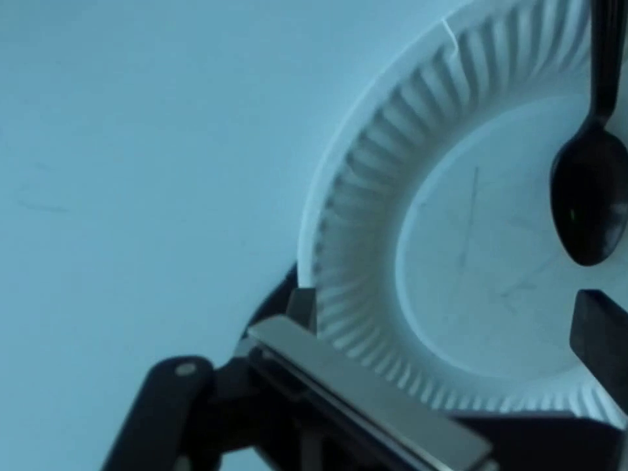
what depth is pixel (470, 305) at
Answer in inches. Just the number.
8.6

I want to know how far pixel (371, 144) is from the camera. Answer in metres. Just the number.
0.169

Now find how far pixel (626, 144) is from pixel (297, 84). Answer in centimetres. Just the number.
13.7

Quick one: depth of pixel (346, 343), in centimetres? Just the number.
20.7

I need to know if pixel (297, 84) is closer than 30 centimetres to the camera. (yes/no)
yes

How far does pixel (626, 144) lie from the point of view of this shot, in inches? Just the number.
7.4

